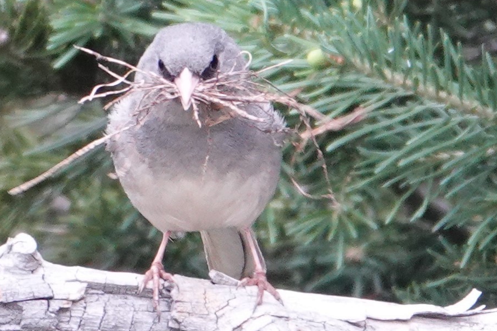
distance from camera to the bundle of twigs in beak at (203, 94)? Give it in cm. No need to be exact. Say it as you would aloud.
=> Forty-one centimetres.
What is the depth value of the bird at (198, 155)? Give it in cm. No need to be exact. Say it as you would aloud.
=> Forty-four centimetres.
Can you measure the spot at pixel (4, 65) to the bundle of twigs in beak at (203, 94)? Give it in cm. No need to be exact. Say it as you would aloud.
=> Ten centimetres.
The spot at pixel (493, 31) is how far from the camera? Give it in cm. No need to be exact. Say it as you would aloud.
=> Forty-six centimetres.
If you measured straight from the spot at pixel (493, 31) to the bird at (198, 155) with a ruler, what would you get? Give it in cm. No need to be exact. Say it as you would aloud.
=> Thirteen centimetres.
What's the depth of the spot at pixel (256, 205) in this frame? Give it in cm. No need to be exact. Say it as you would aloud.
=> Forty-six centimetres.
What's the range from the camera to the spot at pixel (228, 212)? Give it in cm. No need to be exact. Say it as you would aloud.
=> Forty-six centimetres.
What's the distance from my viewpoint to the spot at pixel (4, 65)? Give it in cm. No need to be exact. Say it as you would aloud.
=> Forty-seven centimetres.
